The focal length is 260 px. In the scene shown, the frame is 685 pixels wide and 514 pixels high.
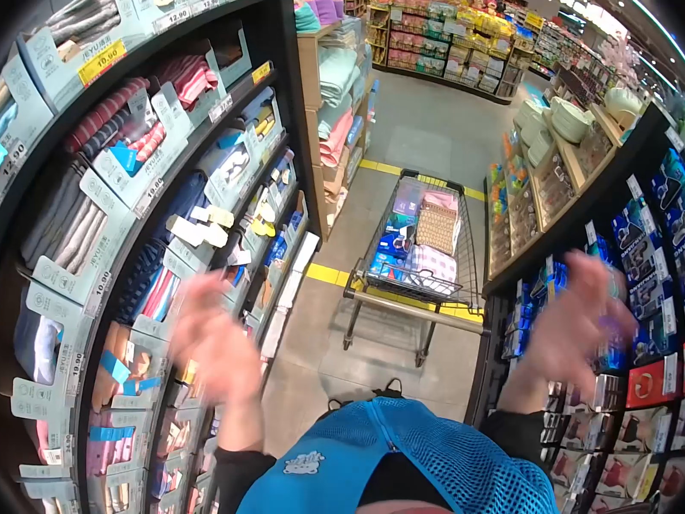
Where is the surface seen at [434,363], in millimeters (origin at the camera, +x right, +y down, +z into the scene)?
(569, 652, 1455)

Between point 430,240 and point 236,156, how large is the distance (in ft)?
2.73

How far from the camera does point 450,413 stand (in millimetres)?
1268

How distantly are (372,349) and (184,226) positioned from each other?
4.311ft

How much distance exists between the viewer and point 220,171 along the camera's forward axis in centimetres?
61.9

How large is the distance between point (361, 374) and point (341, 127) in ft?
4.42

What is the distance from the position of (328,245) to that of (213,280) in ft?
3.76

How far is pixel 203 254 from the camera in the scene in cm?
62.6

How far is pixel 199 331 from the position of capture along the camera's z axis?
0.21 metres

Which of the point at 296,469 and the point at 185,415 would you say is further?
the point at 185,415

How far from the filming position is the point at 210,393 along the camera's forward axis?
0.633 feet

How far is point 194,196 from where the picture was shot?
0.55 m

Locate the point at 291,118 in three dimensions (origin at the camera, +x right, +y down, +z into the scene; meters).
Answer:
(-0.191, -0.518, 0.871)

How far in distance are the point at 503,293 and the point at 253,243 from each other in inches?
57.81

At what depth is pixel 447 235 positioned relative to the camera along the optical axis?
3.620 feet

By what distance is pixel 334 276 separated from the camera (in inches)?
66.98

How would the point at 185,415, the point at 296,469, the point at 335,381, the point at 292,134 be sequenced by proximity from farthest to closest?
the point at 335,381 → the point at 292,134 → the point at 185,415 → the point at 296,469

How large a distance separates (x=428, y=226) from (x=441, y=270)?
19.9cm

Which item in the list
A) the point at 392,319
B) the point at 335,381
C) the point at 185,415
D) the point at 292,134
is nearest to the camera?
the point at 185,415

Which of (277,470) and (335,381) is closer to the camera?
(277,470)

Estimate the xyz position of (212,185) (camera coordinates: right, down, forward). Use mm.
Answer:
(-335, -187, 602)

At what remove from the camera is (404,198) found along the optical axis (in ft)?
3.90

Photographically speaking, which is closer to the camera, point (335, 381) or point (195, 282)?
point (195, 282)
